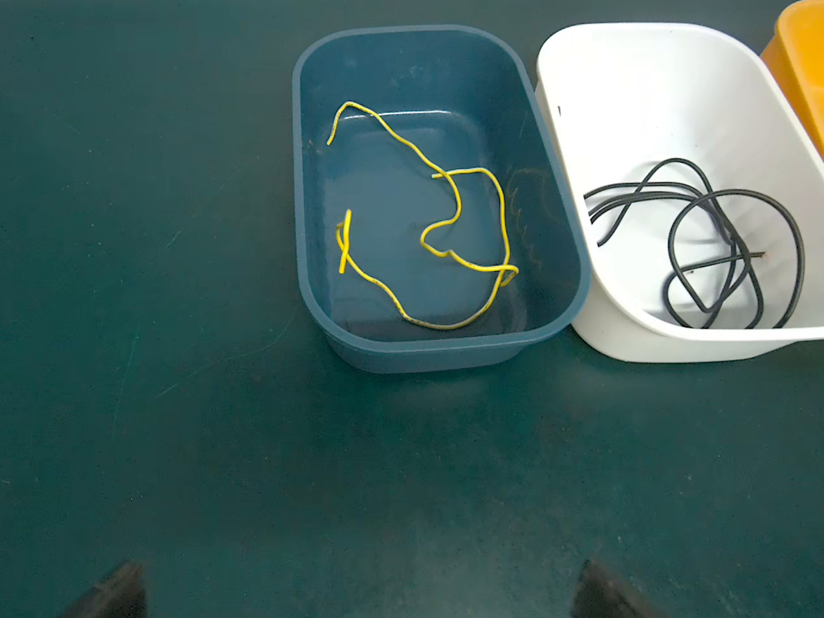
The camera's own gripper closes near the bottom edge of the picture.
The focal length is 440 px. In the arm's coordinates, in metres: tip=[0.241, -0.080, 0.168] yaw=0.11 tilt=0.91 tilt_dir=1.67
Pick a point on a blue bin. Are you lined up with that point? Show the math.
Blue bin: at (439, 77)
Going straight down, the gripper lands at: (349, 576)
Offset right in the image: about 0.074 m
Offset up in the image: about 0.336 m
Image right, in the arm's axes = (cos(yaw), sin(yaw)) = (cos(0.11), sin(0.11)) = (0.994, 0.110)
Image up, in the arm's axes = (-sin(yaw), cos(yaw)) = (-0.110, 0.994)
Move = offset right * image right + offset up * image up = 0.074 * (0.994, 0.110) + 0.336 * (-0.110, 0.994) = (0.037, 0.342) m
Goal = tip + move = (0.241, -0.080) + (0.037, 0.342) = (0.278, 0.262) m
Length of the move = sqrt(0.037^2 + 0.342^2) = 0.344 m
Lined up (within 0.02 m)? 0.344 >= 0.02, so no
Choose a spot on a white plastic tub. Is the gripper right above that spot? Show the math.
White plastic tub: at (646, 93)
Going straight down, the gripper lands at: (349, 576)
Offset right in the image: about 0.250 m
Offset up in the image: about 0.335 m
Image right, in the arm's axes = (cos(yaw), sin(yaw)) = (cos(0.11), sin(0.11)) = (0.994, 0.110)
Image up, in the arm's axes = (-sin(yaw), cos(yaw)) = (-0.110, 0.994)
Move = offset right * image right + offset up * image up = 0.250 * (0.994, 0.110) + 0.335 * (-0.110, 0.994) = (0.212, 0.360) m
Goal = tip + move = (0.241, -0.080) + (0.212, 0.360) = (0.453, 0.280) m
Length of the move = sqrt(0.212^2 + 0.360^2) = 0.418 m
Lined up (within 0.02 m)? 0.418 >= 0.02, so no
